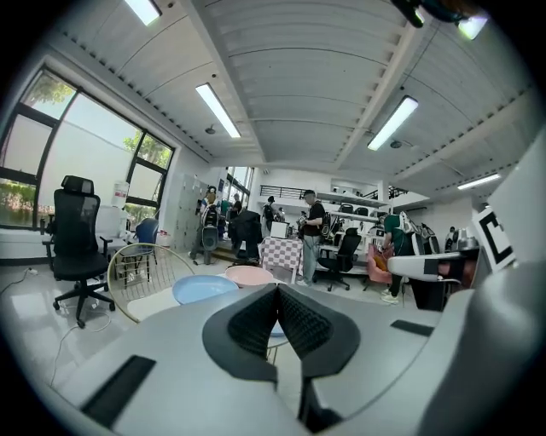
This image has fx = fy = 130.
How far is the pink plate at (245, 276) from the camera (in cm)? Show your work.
Actual size ≈ 24.0 cm
Edges: (226, 276), (272, 276)
Apparent size = 272 - 226 = 46 px
Distance from the camera = focal length * actual size / apparent size = 130 * 24.0 / 46 = 67.8 cm
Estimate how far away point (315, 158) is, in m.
3.036
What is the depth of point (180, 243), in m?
2.507
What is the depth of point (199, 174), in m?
3.272
